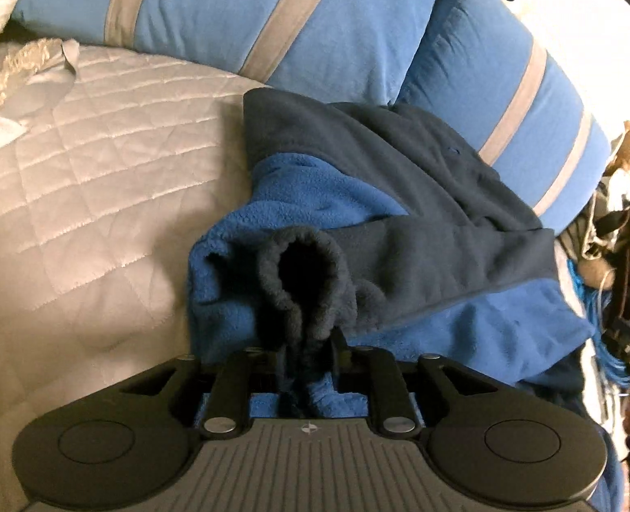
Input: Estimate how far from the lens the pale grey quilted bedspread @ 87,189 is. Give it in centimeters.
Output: 16
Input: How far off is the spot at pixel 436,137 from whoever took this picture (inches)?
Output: 14
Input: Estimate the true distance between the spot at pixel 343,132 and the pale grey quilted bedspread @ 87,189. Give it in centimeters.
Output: 22
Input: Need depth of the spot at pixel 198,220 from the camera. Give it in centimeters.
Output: 20
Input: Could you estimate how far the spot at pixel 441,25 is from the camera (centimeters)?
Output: 32
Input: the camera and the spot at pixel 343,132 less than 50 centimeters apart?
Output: Yes.
